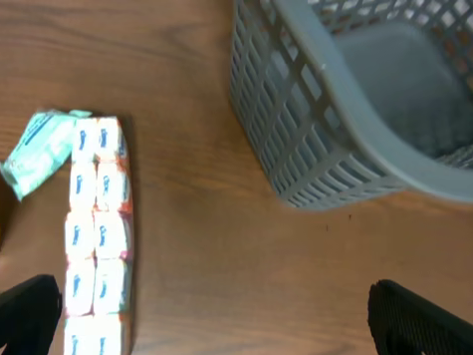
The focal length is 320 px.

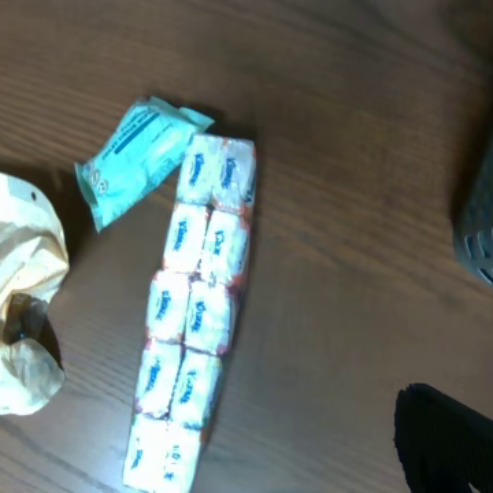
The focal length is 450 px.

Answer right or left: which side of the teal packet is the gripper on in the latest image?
Right
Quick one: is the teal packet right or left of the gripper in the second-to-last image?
Left
